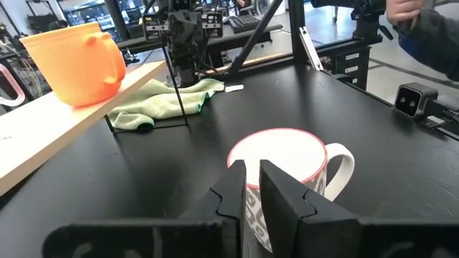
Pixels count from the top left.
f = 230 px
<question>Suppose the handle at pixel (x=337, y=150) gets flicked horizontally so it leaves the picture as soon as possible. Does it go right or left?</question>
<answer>right</answer>
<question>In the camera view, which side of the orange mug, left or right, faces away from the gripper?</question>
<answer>left</answer>
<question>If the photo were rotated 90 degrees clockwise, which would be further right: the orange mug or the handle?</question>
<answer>the orange mug</answer>
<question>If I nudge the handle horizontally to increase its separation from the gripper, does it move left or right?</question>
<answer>right</answer>
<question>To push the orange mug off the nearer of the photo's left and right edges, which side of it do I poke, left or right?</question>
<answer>right</answer>
